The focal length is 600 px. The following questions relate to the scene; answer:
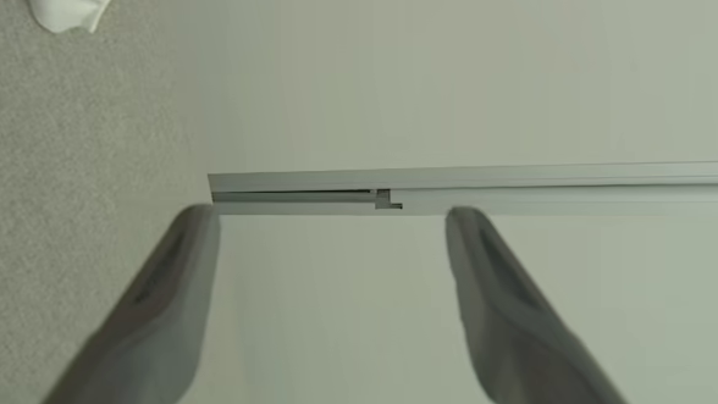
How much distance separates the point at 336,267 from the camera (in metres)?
0.829

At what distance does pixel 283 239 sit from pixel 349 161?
151mm

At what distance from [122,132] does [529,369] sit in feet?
0.856

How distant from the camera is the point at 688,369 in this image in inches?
34.11

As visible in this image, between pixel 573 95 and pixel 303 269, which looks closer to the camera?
pixel 573 95

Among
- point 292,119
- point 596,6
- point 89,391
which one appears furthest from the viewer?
point 292,119

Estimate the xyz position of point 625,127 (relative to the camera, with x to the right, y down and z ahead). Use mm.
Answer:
(318, -89, 710)

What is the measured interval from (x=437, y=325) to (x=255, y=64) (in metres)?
0.445

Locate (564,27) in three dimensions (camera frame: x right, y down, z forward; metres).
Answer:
(0.229, -0.195, 0.659)

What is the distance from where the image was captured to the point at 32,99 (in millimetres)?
216

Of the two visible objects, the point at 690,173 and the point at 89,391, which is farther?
the point at 690,173

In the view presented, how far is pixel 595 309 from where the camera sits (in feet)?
2.726

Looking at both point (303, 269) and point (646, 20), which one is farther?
point (303, 269)

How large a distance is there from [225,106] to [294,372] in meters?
0.432

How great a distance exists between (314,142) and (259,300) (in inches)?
10.40

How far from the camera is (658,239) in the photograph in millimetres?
776

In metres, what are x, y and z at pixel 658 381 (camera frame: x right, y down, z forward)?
(0.439, 0.263, 0.880)

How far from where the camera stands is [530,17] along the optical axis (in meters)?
0.657

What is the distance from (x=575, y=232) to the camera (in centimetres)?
77.9

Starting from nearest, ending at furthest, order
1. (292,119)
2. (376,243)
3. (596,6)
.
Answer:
(596,6) → (292,119) → (376,243)

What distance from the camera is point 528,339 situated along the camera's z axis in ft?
0.253

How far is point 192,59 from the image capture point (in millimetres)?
700

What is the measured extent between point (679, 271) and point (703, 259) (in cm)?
3.4
